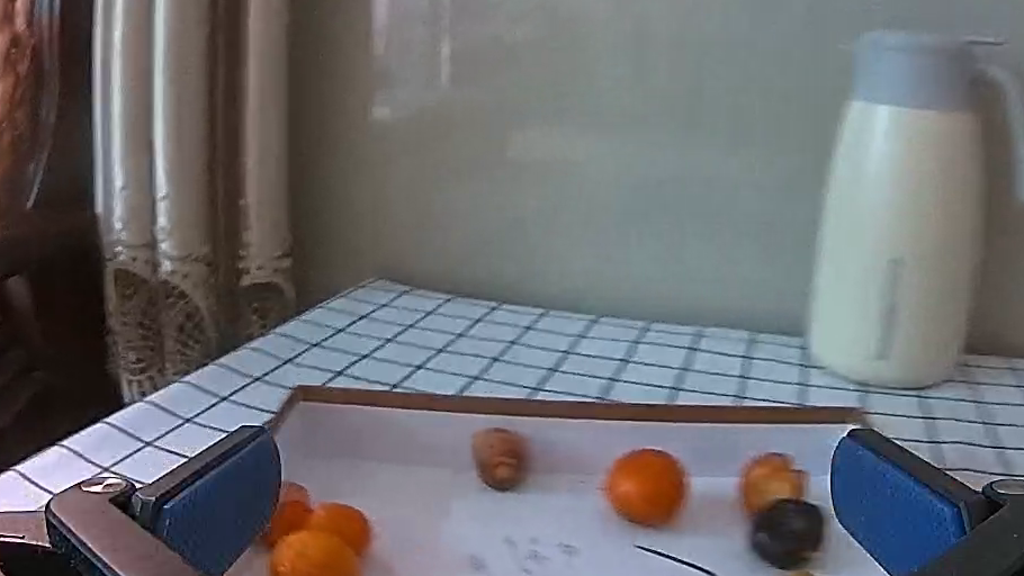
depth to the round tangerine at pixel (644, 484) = 41.3 cm
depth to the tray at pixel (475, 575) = 37.4 cm
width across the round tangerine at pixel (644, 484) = 4.3 cm
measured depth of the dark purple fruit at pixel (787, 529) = 38.4 cm
